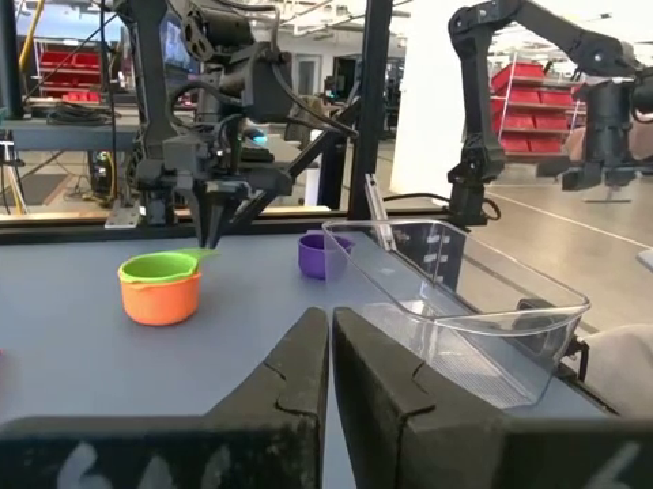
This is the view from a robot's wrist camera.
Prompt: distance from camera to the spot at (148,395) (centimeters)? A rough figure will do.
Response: 35 cm.

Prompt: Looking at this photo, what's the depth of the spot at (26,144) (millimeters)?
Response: 941 mm.

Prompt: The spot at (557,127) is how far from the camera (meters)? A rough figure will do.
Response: 4.64 m.

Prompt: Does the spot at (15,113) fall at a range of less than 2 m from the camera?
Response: Yes.

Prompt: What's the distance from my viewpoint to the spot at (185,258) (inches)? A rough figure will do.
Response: 19 in.

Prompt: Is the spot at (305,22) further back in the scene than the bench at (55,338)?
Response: Yes.

